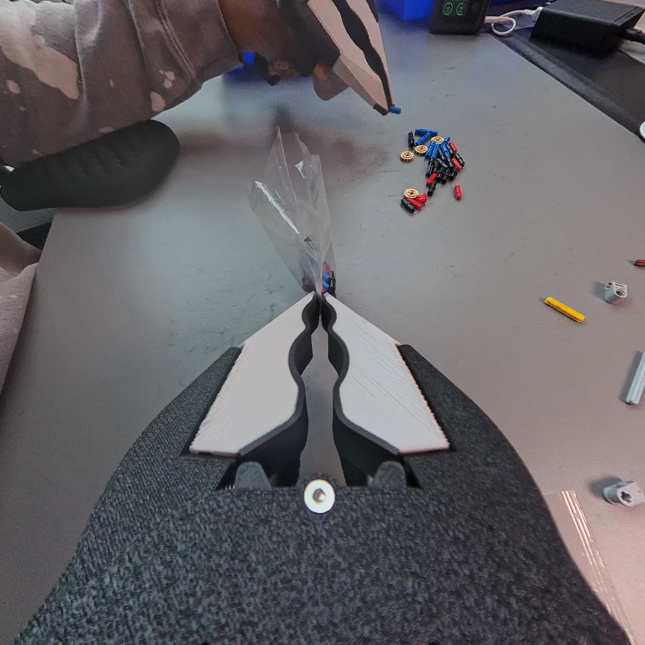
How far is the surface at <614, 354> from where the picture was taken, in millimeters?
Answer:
approximately 169 millimeters
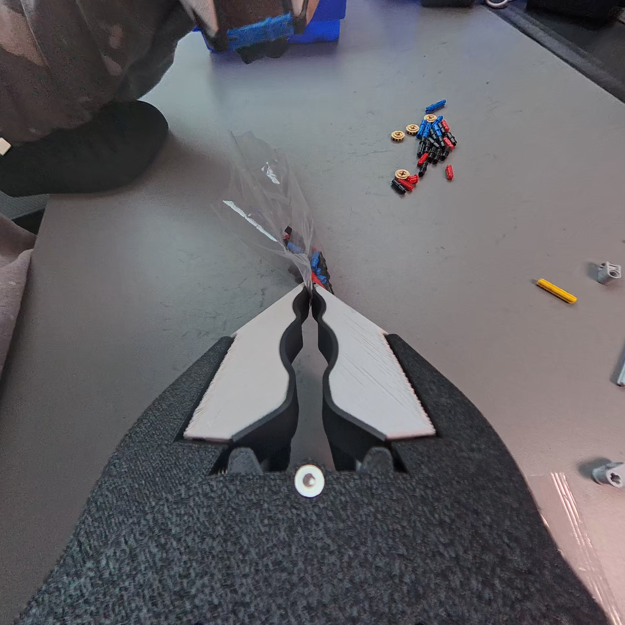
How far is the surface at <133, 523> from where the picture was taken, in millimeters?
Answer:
approximately 46 millimeters
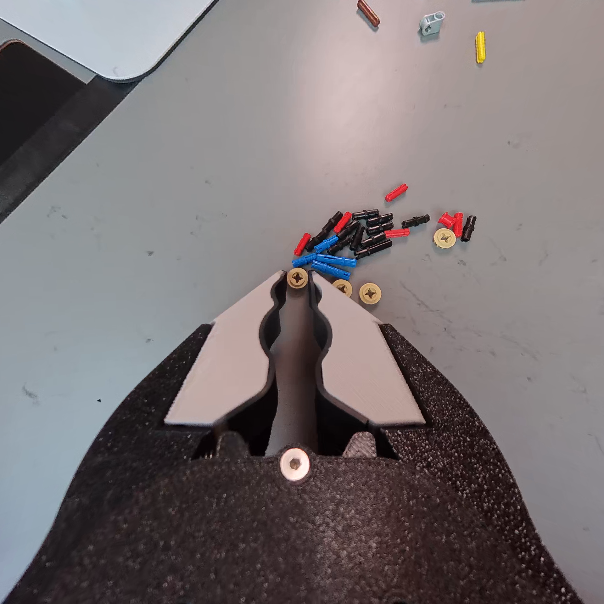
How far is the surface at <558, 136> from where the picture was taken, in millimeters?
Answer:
approximately 168 millimeters
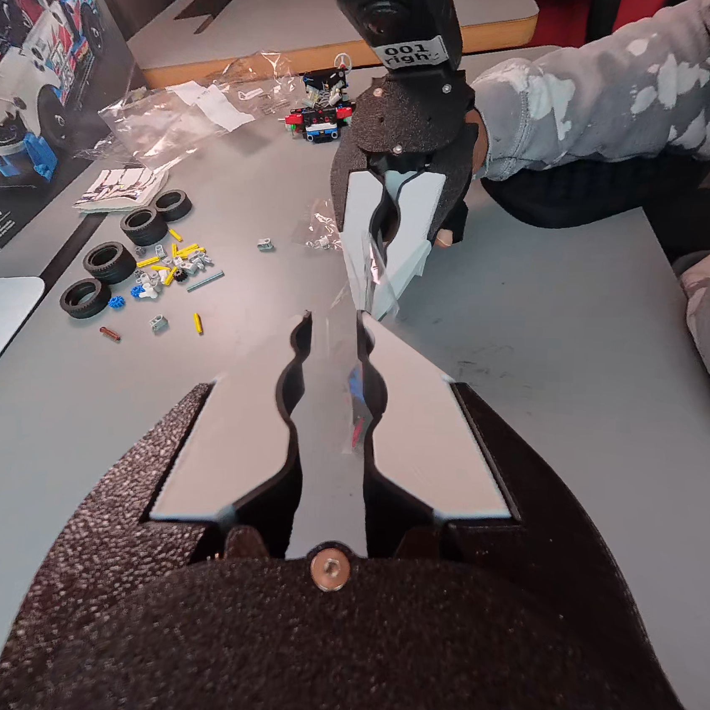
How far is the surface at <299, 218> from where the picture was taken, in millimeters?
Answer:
approximately 364 millimeters
